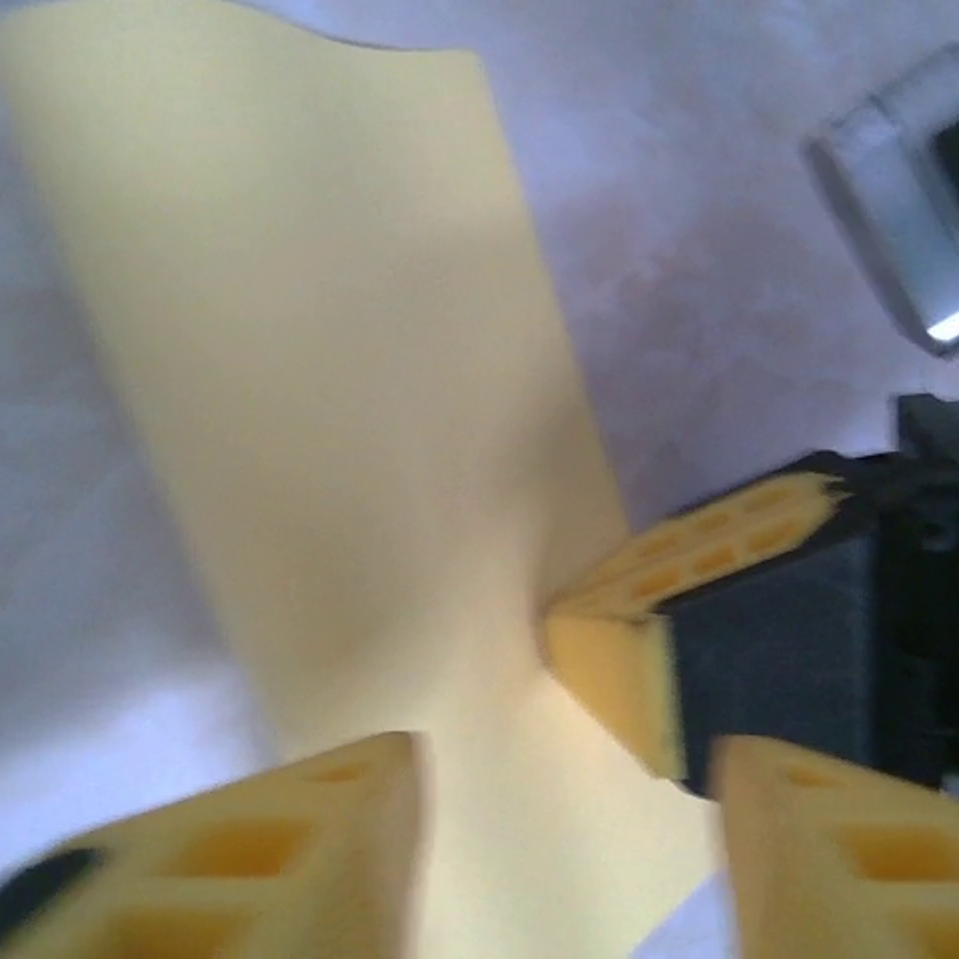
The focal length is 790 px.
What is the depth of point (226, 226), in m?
0.129
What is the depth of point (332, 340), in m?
0.139
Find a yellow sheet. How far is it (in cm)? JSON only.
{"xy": [290, 218], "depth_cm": 13.5}
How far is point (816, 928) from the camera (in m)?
0.061
